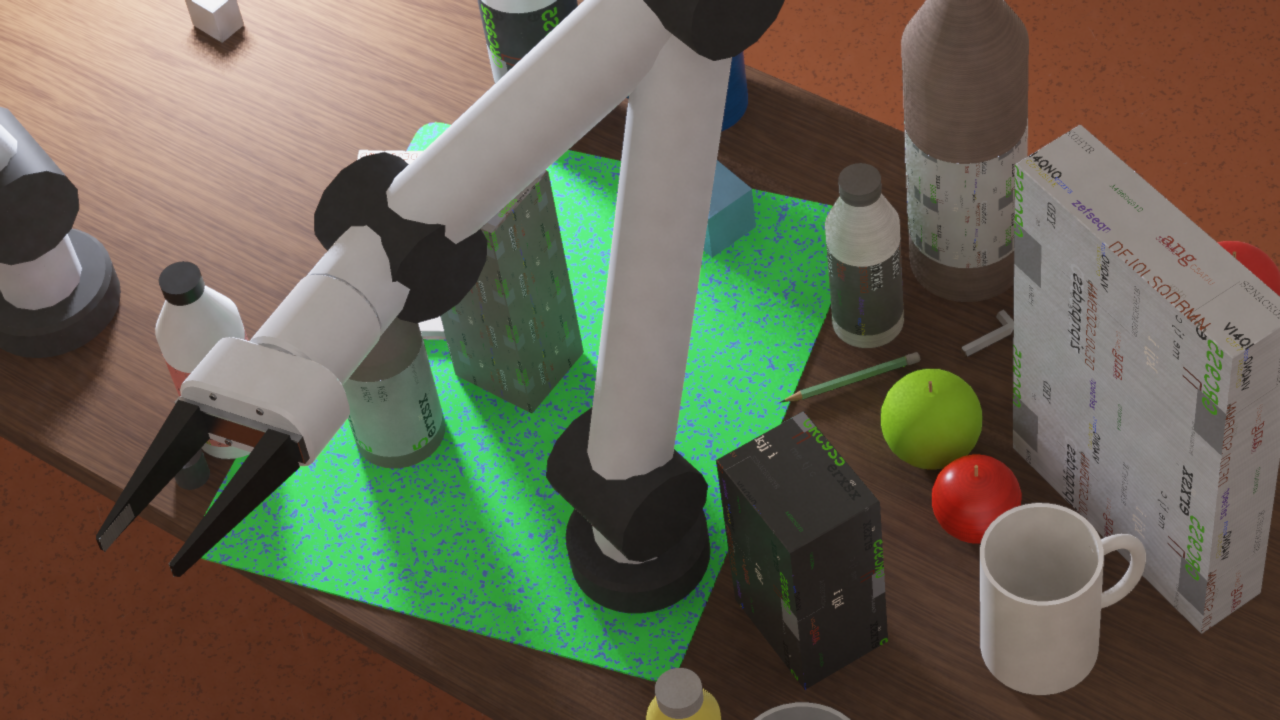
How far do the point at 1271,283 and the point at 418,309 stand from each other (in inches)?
25.17

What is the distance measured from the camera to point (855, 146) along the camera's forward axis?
212.8 cm

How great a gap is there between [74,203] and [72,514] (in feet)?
2.73

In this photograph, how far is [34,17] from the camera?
7.608 ft

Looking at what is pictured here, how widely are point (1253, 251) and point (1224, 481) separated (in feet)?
0.99

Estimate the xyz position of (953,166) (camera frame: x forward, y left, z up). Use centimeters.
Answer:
(190.3, -22.2, 13.7)

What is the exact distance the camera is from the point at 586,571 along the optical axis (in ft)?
6.11

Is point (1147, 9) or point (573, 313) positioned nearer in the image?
point (573, 313)

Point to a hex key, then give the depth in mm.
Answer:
[991,336], 1988 mm

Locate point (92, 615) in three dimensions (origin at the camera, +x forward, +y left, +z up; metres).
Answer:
(2.684, 0.547, -0.255)

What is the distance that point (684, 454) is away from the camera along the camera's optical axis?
77.09 inches

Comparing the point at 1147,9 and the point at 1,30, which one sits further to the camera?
the point at 1147,9

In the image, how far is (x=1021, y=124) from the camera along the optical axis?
1.90 metres

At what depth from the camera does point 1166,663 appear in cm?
181.2

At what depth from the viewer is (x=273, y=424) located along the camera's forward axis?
1.58 meters

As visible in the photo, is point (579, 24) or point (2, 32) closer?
point (579, 24)

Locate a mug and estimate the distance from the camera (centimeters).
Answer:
(1046,571), 182.6 centimeters

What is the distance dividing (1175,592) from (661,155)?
0.50 metres

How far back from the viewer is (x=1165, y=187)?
288.1cm
